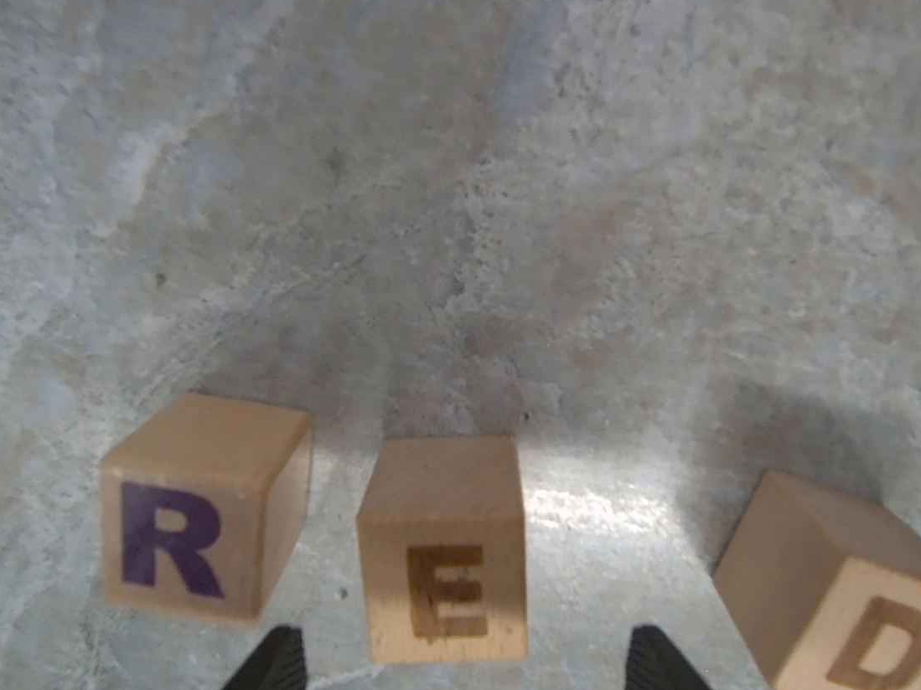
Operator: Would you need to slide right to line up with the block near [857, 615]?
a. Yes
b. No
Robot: a
